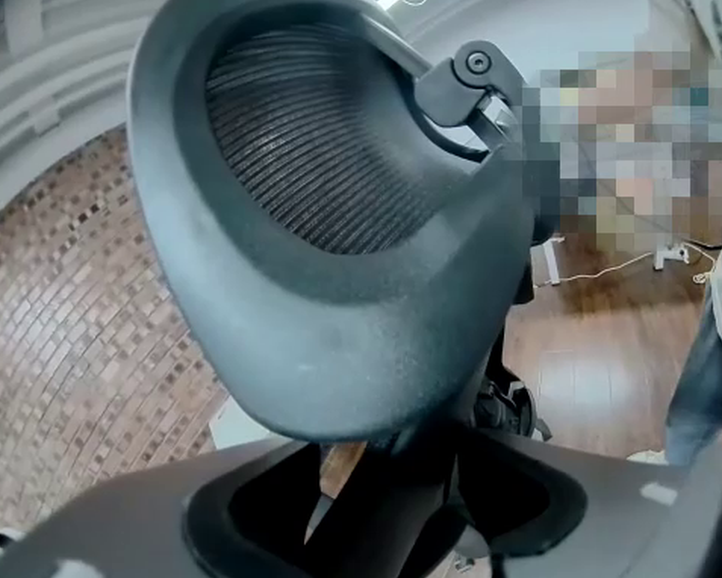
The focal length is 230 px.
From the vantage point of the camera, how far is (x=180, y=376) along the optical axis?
957mm

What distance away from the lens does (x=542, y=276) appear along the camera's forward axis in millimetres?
1403

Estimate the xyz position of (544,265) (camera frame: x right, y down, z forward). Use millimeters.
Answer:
(1432, -233, 1480)

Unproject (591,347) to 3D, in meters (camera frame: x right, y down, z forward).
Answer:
(1.161, 0.258, 0.791)

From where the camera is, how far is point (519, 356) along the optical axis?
3.435 ft

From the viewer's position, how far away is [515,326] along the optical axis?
1.229 metres

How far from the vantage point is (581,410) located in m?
0.619

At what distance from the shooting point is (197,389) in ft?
3.252

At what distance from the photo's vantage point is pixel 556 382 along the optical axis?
2.622ft

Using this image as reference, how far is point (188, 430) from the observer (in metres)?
0.903

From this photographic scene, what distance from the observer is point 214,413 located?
1012mm
